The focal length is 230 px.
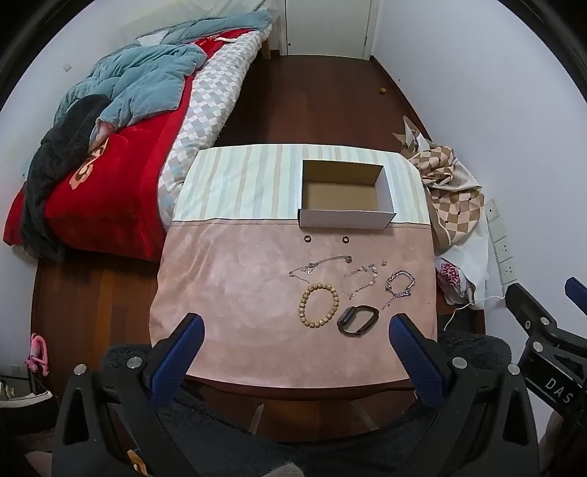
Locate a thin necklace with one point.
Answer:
(311, 266)

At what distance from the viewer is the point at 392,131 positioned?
1198 mm

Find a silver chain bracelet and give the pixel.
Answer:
(400, 284)

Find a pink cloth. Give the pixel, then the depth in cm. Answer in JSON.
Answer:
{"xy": [239, 294], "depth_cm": 39.8}

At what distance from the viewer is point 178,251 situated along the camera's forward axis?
428mm

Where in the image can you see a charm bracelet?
(361,279)

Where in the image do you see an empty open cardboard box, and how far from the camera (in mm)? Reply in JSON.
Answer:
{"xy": [345, 220], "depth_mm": 413}

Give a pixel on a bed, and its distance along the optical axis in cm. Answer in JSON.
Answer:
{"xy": [121, 154], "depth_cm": 47.6}

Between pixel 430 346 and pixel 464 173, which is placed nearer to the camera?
pixel 430 346

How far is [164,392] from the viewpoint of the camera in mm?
64

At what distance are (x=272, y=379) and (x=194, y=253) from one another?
0.935 feet

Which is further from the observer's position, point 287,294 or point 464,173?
point 464,173

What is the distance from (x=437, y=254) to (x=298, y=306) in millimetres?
693

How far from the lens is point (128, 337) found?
745mm

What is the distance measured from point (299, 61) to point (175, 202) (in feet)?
6.67

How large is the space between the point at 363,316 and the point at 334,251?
0.446 ft

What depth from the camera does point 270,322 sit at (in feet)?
1.25

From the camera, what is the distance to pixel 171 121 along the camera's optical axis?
526 millimetres

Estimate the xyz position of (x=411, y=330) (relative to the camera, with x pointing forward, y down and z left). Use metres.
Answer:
(0.091, 0.038, -0.055)

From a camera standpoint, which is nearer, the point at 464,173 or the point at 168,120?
the point at 168,120

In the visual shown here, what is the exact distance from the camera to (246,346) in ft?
1.19

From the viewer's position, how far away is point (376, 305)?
1.275ft

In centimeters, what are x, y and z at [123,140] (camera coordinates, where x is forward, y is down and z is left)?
(50.6, -35.0, 55.5)
